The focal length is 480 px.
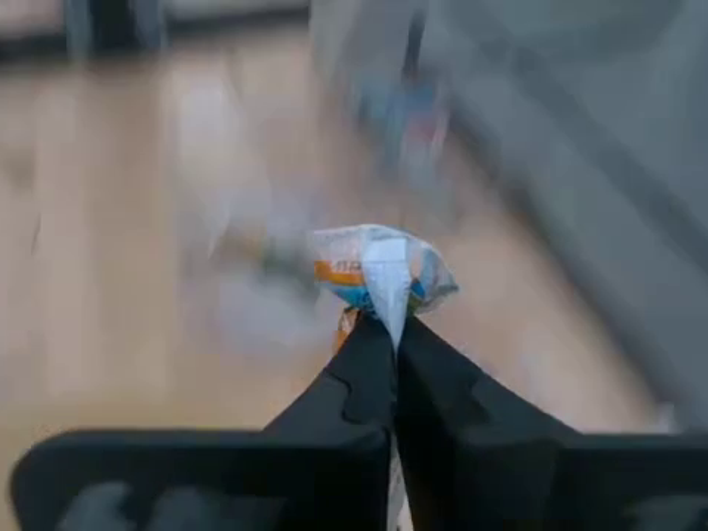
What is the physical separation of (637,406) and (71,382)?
503 mm

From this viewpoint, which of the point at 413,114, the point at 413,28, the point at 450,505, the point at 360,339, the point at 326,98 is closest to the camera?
the point at 450,505

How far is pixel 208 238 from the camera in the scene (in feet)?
1.605

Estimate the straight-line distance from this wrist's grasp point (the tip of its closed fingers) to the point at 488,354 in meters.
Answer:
0.370

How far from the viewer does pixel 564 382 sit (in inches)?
17.69

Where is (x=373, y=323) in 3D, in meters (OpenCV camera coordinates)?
(0.004, 0.012, 0.100)

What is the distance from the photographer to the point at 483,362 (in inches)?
17.66

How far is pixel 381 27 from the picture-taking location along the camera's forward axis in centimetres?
59.6

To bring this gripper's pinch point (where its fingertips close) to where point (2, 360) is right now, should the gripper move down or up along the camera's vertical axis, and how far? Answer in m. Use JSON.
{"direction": "down", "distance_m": 0.064}

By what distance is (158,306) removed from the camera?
440mm

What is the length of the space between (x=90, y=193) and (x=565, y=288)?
51.7 cm

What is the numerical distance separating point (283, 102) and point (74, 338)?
387 millimetres

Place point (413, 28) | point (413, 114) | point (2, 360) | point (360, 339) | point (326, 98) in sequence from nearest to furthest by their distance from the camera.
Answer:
point (360, 339) < point (2, 360) < point (413, 114) < point (326, 98) < point (413, 28)

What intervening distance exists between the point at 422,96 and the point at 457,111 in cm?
5.1

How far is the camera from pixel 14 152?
53.4 centimetres

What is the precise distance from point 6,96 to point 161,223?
1.021 ft

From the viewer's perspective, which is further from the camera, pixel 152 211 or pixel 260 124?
pixel 260 124

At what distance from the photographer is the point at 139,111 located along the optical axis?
0.593 m

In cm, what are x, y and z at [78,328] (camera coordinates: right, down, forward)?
(-24.9, 5.7, 42.0)

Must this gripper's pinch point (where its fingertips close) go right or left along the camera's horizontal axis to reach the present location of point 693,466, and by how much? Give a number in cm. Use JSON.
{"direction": "right", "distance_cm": 1.8}

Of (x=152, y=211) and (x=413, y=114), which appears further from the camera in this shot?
(x=413, y=114)

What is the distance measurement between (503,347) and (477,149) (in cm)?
26.1

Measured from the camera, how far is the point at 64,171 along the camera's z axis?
1.723 ft

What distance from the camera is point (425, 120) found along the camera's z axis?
571 mm

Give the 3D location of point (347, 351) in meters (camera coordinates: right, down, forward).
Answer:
(-0.001, 0.015, 0.085)

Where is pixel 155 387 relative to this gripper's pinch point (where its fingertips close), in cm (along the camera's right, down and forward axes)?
(-17.6, 8.6, 28.9)

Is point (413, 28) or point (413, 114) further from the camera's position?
point (413, 28)
